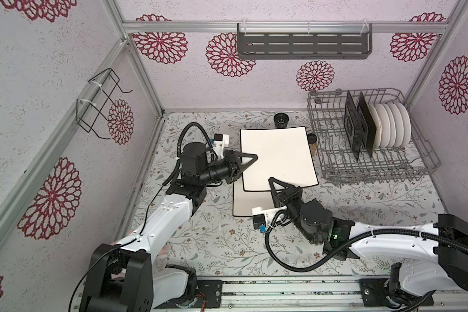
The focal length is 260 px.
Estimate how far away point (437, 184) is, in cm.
104.1
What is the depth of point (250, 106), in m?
1.261
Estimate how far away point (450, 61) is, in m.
0.978
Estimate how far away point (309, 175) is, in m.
0.740
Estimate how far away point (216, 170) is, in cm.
70.2
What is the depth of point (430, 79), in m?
1.100
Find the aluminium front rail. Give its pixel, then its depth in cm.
(211, 294), 74.8 cm
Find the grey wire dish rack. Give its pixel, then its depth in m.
(371, 136), 0.950 m
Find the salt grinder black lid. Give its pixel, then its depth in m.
(279, 117), 1.044 m
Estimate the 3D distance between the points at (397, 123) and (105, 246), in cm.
97.0
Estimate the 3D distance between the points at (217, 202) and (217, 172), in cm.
28.7
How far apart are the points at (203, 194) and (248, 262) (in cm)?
30.9
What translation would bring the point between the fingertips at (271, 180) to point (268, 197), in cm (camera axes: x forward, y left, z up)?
-3.0, 0.9, -4.3
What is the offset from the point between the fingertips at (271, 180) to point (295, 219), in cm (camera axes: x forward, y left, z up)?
-10.2, -6.0, -8.1
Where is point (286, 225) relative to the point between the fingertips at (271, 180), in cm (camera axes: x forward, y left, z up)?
-10.3, -3.8, -9.5
